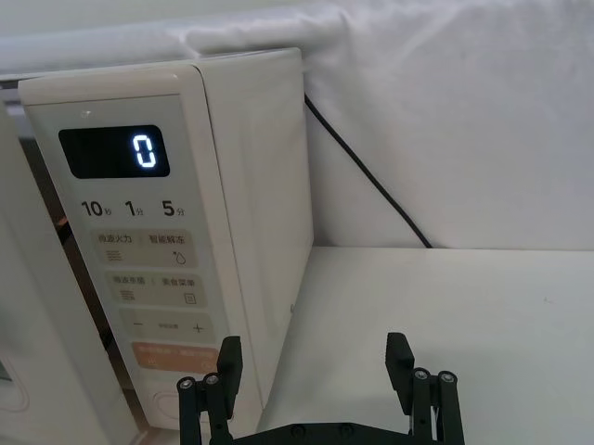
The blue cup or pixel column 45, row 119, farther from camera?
No blue cup in view, so I can't say.
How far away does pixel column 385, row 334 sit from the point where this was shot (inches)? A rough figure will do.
~14 inches
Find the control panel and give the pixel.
column 149, row 269
